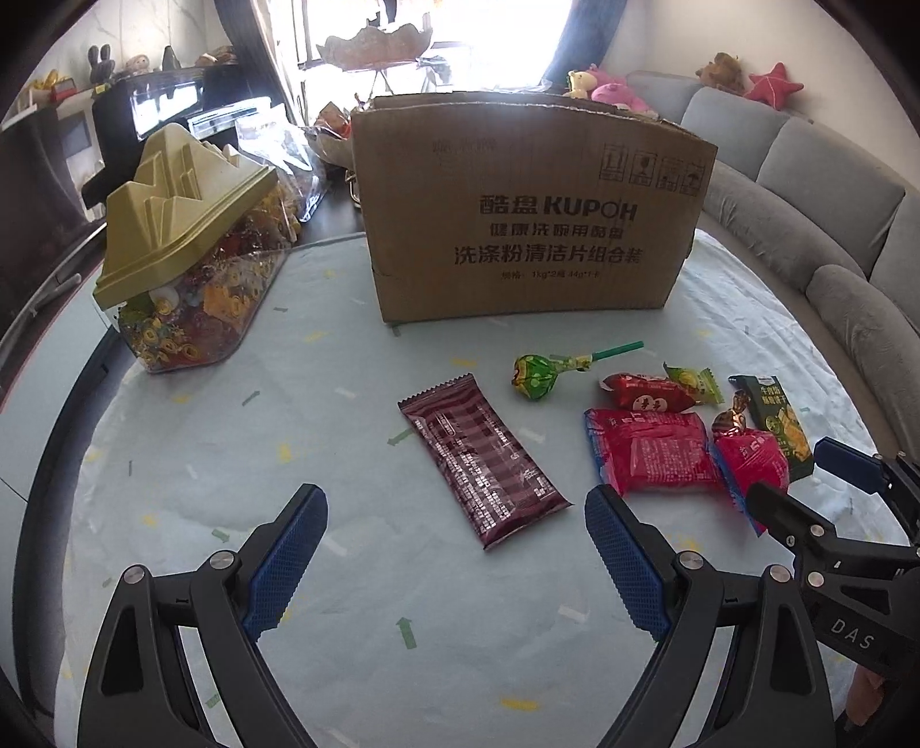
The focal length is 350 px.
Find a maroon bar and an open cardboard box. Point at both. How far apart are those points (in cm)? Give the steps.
Maroon bar: at (480, 458), depth ≈ 17.0 cm
Open cardboard box: at (529, 213), depth ≈ 18.6 cm
Gap in the image plane ≈ 14.0 cm
Depth gap = 18.6 - 17.0 = 1.6 cm
Distance = √(gap in the image plane² + depth gap²) = √(14.0² + 1.6²) = 14.1 cm
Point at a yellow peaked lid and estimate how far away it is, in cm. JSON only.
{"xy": [184, 248], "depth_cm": 16.3}
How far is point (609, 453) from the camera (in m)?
0.165
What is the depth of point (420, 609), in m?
0.130
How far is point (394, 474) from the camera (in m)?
0.173
